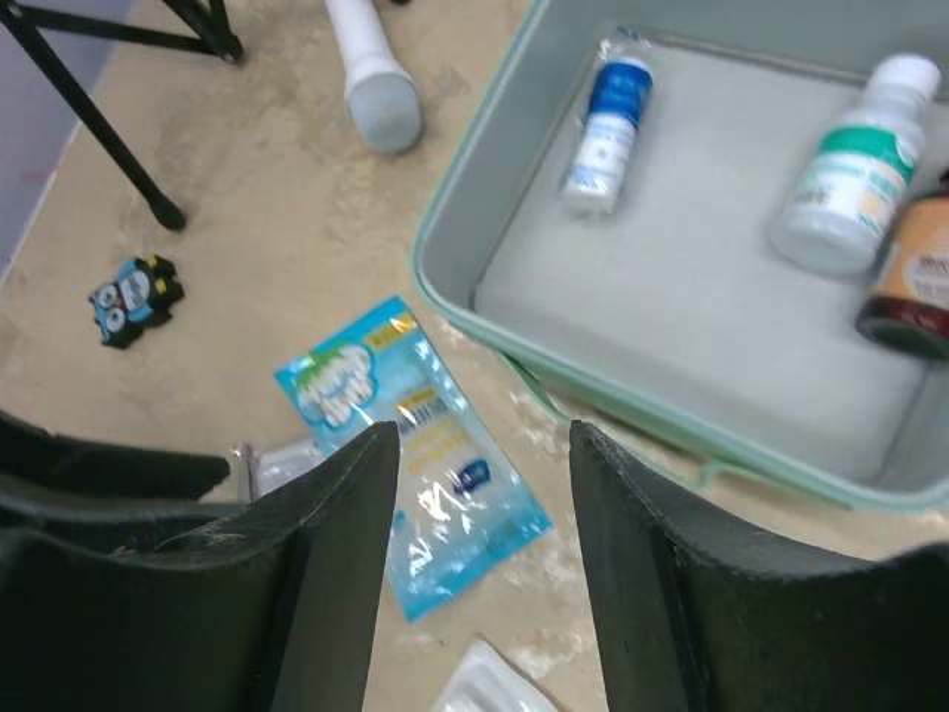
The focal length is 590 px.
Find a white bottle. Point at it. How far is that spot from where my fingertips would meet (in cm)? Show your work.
Where the fingertips would meet: at (480, 435), depth ~ 14.9 cm
White bottle: at (832, 226), depth ~ 25.8 cm
Forward = object depth - fingertip depth = 25.8 - 14.9 = 10.9 cm
Right of the fingertips ~ 15.6 cm
Down from the fingertips ~ -8.0 cm
Total distance = sqrt(forward**2 + right**2 + down**2) = sqrt(10.9**2 + 15.6**2 + (-8.0)**2) = 20.6 cm
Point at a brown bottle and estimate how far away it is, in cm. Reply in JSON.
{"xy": [905, 315], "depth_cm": 24.5}
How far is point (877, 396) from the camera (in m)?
0.277
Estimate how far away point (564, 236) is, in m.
0.343
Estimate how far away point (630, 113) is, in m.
0.319
